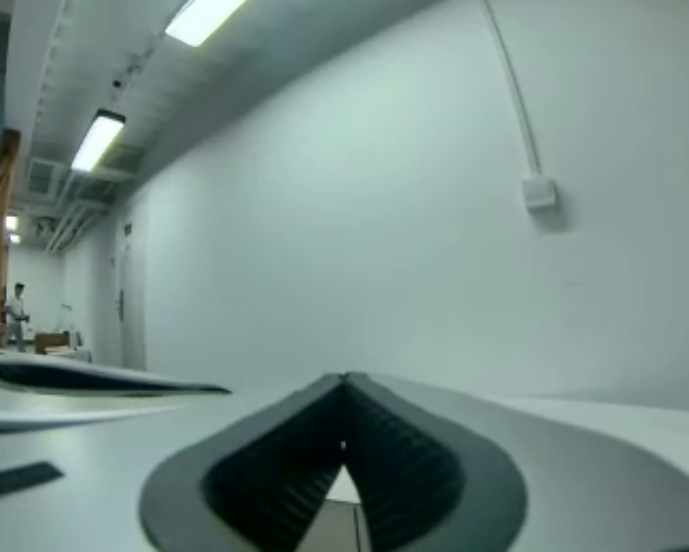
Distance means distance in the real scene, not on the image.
From the point at (488,47) to the point at (439,194) it is 0.55 m.
Measured point to point, the point at (136,285) and the point at (263,332) are 1.94 m apart.
Of the two, the point at (439,194) and the point at (236,336), the one nearest the camera is the point at (439,194).
The point at (236,336) and the point at (543,24) are 1.98 m apart.
As far as I can tell, the point at (147,13) is 1.21 m from the camera.
The point at (263,332) sits 1.60 m from the camera.
Seen from the camera, the point at (136,285) lies at a depth of 2.76 m.
